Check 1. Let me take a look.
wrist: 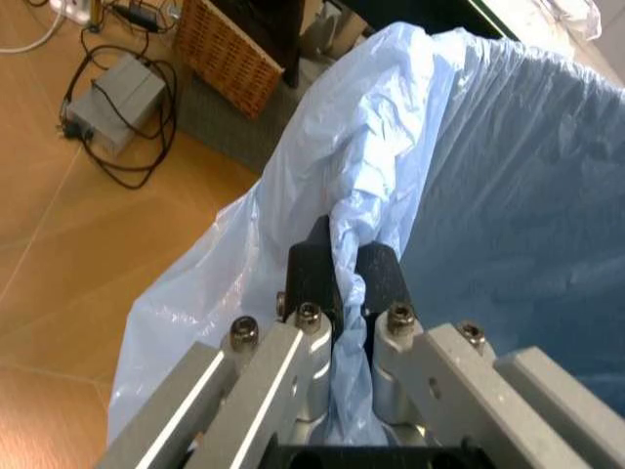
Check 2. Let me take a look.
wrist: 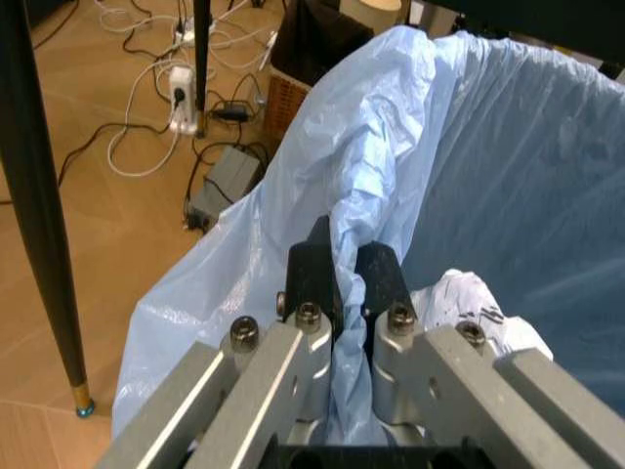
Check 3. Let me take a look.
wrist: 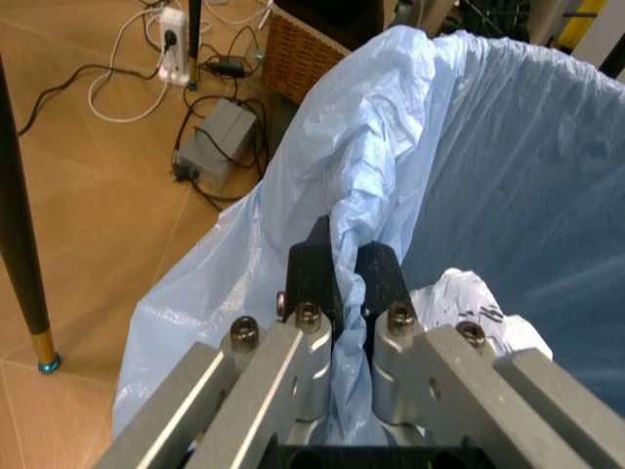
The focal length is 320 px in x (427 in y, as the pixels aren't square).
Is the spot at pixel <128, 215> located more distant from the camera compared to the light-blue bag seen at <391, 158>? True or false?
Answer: true
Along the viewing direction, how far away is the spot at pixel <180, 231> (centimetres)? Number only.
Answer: 76.2
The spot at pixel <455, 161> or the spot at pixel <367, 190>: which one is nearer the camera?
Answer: spot at pixel <367, 190>
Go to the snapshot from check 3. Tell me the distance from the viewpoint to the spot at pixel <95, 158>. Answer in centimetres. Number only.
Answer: 80.8
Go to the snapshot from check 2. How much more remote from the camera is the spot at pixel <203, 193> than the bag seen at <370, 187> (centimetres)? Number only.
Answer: 82.9
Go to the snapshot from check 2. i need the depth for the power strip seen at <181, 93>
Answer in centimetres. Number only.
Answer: 103.3
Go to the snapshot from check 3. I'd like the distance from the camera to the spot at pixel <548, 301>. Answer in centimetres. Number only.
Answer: 20.4
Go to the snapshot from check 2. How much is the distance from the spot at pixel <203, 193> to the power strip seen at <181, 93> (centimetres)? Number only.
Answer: 29.5
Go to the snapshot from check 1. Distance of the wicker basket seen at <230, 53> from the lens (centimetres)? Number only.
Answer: 86.2
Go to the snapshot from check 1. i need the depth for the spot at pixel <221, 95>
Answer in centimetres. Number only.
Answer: 94.8
